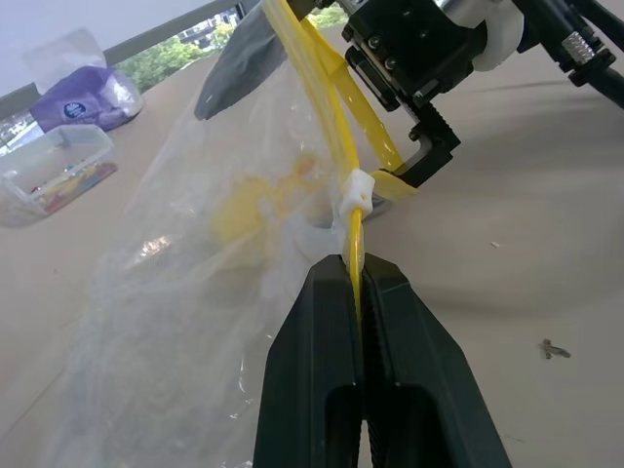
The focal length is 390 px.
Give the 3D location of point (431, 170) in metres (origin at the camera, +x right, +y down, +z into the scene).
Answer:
(0.054, -0.030, 0.176)

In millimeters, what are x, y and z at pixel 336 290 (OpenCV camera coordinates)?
(5, 11, 75)

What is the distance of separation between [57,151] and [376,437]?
461 mm

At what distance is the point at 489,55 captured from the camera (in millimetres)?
155

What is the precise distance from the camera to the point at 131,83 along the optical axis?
0.522 meters

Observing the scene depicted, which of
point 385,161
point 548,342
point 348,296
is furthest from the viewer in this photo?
point 385,161

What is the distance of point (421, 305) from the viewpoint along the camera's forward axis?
72 mm

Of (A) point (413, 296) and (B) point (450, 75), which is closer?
(A) point (413, 296)

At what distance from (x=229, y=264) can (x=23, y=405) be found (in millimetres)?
108

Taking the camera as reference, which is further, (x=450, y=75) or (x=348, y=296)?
(x=450, y=75)

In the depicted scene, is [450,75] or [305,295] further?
[450,75]

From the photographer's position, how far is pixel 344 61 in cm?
16.1

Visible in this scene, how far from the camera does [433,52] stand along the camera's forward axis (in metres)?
0.148

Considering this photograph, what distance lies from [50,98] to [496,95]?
1.607ft

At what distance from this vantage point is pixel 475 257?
16.3 cm

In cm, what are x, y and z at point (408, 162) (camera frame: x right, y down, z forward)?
(4.4, -3.4, 18.0)

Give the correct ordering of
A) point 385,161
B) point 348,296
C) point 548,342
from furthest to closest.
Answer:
point 385,161 → point 548,342 → point 348,296

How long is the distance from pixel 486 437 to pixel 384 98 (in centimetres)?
14.3

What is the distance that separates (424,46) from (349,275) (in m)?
0.112

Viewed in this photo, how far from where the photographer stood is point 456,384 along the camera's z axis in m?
0.060

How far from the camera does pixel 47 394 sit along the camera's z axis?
0.170m

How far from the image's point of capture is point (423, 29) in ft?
0.483
